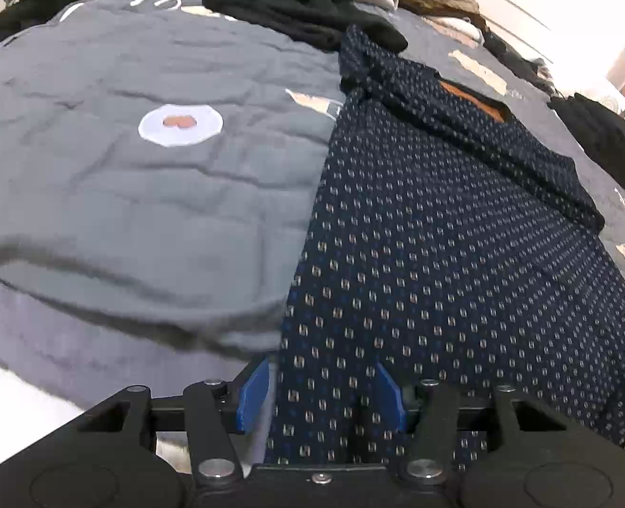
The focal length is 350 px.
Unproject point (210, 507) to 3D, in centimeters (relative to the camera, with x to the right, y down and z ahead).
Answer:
(-1.8, 4.2, 4.7)

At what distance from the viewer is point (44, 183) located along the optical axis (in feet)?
0.609

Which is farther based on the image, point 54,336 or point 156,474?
point 54,336

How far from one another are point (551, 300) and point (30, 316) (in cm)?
38.2

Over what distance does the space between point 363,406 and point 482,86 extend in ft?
2.668

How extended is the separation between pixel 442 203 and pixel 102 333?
0.267 meters

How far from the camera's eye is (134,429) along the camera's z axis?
68mm

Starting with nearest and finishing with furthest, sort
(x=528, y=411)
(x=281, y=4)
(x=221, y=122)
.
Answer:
1. (x=528, y=411)
2. (x=221, y=122)
3. (x=281, y=4)

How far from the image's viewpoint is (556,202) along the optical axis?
0.387 m

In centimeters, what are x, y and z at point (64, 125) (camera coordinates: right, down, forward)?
(-20.2, -10.9, 22.3)

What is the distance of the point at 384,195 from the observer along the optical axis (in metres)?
0.261

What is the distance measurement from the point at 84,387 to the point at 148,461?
0.431ft

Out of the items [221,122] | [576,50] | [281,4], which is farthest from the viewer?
[576,50]

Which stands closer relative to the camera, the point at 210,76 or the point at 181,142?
the point at 181,142

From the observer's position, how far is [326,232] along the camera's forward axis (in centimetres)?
21.2

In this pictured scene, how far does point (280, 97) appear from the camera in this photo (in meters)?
0.325

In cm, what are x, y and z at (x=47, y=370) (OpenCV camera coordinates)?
(-14.6, 6.0, 14.6)

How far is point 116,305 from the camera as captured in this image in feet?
0.542

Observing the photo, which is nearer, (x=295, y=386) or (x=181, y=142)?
(x=295, y=386)

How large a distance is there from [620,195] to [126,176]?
1000 millimetres

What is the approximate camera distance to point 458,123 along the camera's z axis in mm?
370

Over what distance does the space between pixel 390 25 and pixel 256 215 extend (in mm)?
499

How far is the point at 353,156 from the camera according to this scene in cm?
26.7
